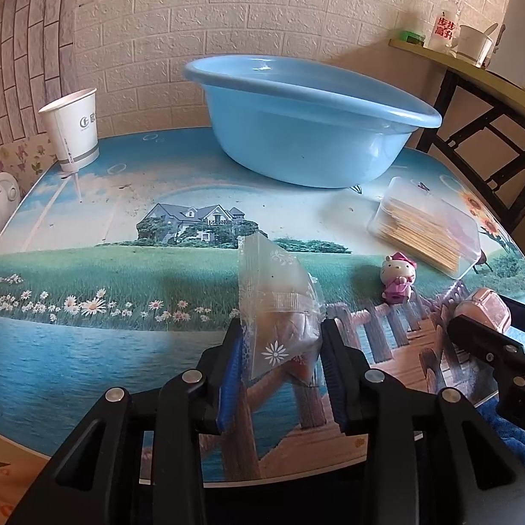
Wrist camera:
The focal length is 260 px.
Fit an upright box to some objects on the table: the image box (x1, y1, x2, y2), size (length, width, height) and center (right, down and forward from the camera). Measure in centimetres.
1. pink hello kitty figurine: [380, 252, 417, 304]; [3.4, 2.1, 2.0]; [8.4, 1.0, 15.2] cm

